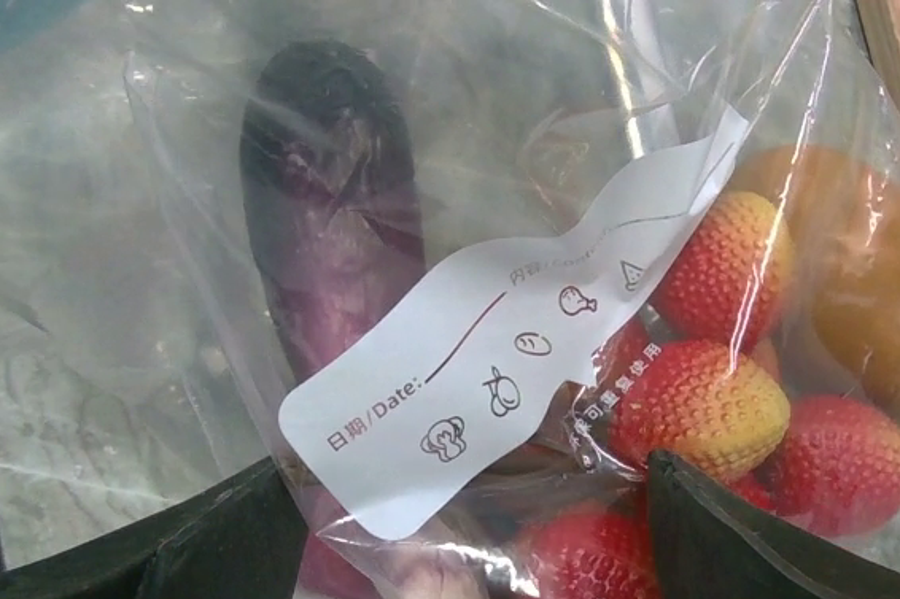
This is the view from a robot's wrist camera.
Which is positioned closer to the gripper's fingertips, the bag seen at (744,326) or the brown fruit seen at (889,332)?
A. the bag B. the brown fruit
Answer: A.
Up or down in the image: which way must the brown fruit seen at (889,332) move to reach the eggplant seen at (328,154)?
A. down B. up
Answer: B.
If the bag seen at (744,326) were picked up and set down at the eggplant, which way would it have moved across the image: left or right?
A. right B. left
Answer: B.
